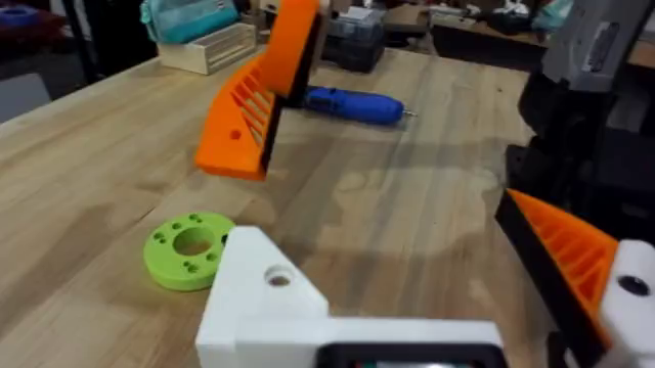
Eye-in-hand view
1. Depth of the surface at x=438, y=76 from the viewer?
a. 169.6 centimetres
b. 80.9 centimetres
b.
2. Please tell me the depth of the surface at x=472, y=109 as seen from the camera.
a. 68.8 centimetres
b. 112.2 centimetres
a.
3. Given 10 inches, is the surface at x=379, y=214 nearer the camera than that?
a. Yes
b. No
b.
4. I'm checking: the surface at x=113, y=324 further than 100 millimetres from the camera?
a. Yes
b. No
a.
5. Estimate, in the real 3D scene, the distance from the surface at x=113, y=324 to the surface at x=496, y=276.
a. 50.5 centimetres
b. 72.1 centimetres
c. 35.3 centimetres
c.
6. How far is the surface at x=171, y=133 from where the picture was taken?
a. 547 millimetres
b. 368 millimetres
a.
